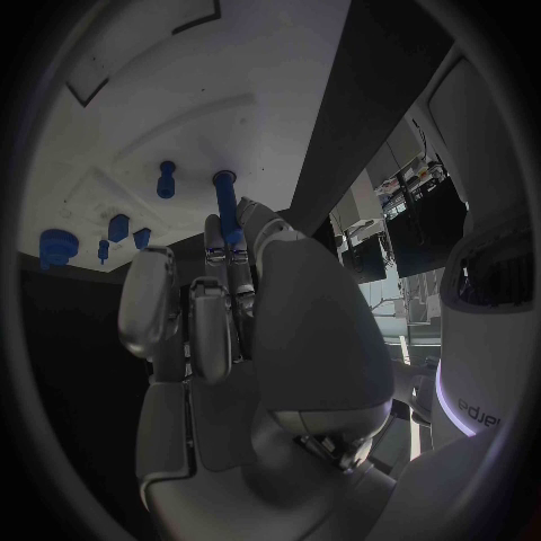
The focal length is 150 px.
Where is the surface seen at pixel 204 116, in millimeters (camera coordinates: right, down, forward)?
(-39, -75, 72)

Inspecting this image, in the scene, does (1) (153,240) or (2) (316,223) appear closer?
(1) (153,240)

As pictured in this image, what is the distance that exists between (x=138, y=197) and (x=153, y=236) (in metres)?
0.078

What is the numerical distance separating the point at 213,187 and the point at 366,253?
1724mm

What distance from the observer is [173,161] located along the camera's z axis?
0.091m

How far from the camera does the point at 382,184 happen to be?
2.514 ft

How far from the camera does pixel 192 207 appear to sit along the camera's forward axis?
0.158m

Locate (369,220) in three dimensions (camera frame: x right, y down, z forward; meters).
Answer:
(1.071, -0.406, 1.374)

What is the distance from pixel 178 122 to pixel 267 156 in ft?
0.264

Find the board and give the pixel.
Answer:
[135,113]

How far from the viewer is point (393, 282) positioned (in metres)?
2.751

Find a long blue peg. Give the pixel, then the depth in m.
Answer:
(228,207), 0.125 m

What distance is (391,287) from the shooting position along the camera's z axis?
282.4cm

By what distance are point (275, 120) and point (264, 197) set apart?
0.100 m

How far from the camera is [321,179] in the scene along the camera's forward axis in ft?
0.618

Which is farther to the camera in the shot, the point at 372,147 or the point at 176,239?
the point at 176,239

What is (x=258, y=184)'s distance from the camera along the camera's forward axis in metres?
0.160

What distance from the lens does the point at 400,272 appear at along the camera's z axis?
36.36 inches
